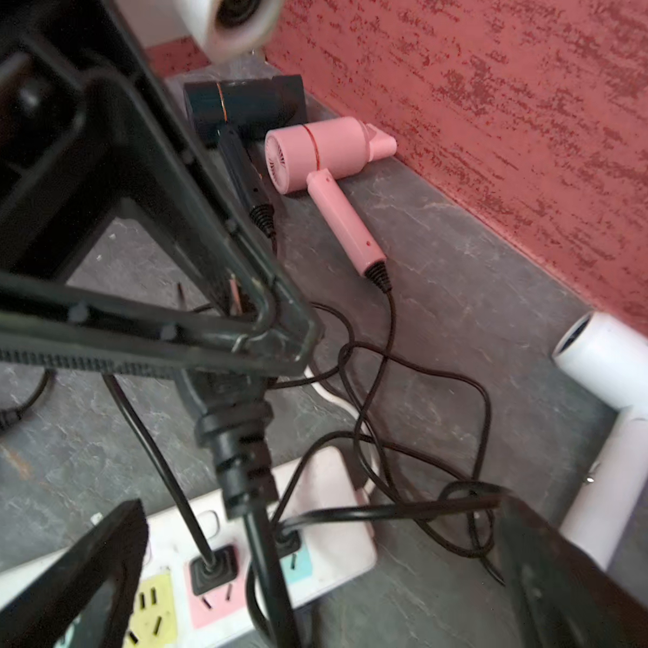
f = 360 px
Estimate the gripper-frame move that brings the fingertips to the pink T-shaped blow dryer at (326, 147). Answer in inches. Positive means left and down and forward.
-0.1, -2.5, 15.5
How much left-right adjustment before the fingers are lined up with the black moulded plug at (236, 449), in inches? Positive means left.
0.7
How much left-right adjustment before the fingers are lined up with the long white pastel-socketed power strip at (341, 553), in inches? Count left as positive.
-0.5
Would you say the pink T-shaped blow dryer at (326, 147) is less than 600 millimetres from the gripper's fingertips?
Yes
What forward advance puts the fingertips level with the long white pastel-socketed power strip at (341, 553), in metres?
0.088
